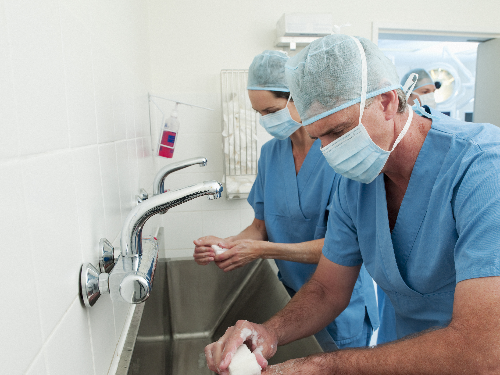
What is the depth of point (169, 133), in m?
1.70
